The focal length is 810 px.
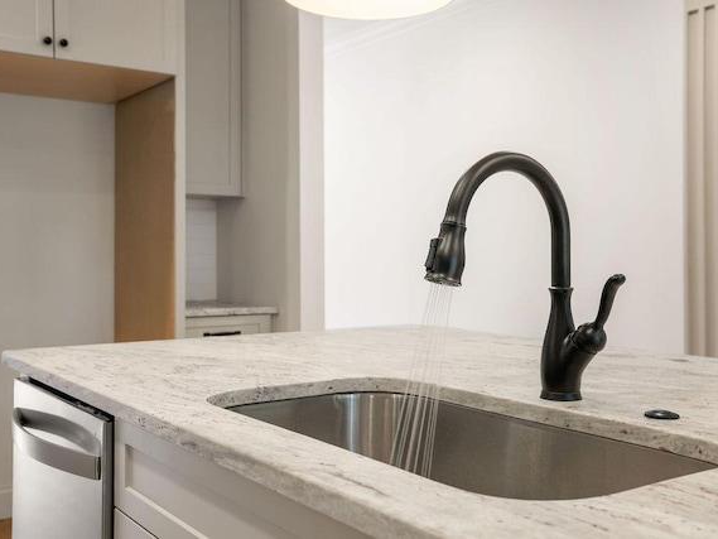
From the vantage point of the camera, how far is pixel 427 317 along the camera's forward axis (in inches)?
47.6

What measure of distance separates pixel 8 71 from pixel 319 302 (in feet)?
5.26

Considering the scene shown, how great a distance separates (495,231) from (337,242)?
203 cm

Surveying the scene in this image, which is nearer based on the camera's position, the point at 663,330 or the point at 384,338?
the point at 384,338

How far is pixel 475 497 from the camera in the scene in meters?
0.75

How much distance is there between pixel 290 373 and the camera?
1.53 m

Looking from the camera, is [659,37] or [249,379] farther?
[659,37]

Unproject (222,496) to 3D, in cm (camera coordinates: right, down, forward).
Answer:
(-17, 29, 102)

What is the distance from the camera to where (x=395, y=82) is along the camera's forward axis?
6437 millimetres

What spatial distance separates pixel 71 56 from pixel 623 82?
3.00 metres

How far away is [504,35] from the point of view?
5.36m

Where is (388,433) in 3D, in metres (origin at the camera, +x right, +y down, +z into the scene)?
(0.05, 0.30, 1.47)

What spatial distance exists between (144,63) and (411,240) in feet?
11.0

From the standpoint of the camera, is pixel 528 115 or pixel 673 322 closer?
pixel 673 322

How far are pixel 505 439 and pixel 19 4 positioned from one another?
2575 mm

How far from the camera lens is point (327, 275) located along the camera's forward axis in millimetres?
7234

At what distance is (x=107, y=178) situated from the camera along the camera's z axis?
3.73 m

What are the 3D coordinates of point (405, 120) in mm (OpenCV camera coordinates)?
(368, -1172, 6357)

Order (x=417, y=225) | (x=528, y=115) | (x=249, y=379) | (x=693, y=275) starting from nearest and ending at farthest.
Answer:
(x=249, y=379)
(x=693, y=275)
(x=528, y=115)
(x=417, y=225)

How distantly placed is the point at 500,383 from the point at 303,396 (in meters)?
0.35

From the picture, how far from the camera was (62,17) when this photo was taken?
9.99 feet

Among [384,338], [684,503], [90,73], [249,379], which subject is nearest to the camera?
[684,503]

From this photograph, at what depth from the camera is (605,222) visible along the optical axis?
4658 mm
